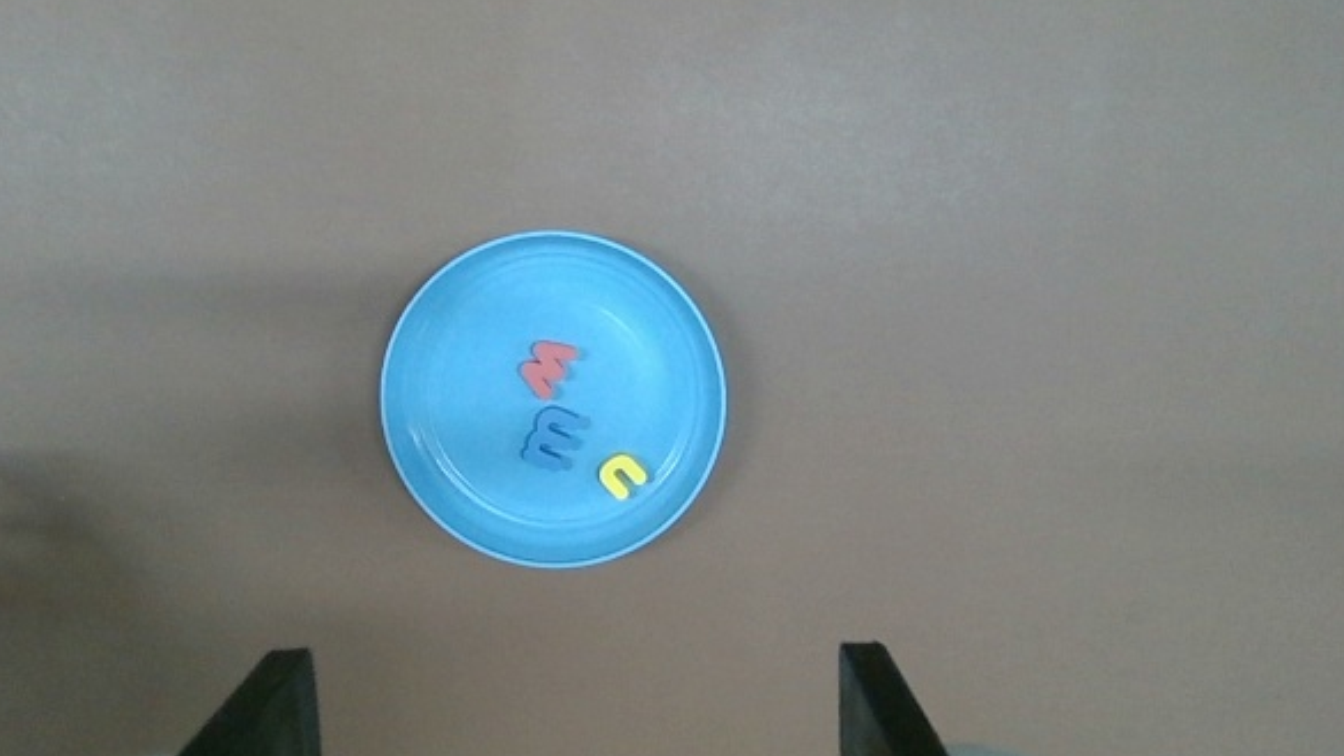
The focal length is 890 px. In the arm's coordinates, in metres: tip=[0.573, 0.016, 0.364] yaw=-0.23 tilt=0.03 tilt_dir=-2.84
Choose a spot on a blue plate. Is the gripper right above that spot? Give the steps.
Blue plate: at (554, 382)
Where the gripper would land: (633, 353)
Error right in the image ≈ -0.046 m
Error up in the image ≈ -0.017 m
Image right, in the arm's axes = (cos(yaw), sin(yaw)) = (cos(-0.23), sin(-0.23)) = (0.974, -0.228)
Image up, in the arm's axes = (-sin(yaw), cos(yaw)) = (0.228, 0.974)
Move = error right * image right + error up * image up = -0.046 * (0.974, -0.228) + (-0.017) * (0.228, 0.974) = (-0.049, -0.006) m
New position = tip + move = (0.573, 0.016) + (-0.049, -0.006) = (0.524, 0.010) m
Distance to move = sqrt((-0.049)^2 + (-0.006)^2) = 0.049 m
Lined up (within 0.02 m)? 0.049 >= 0.02, so no
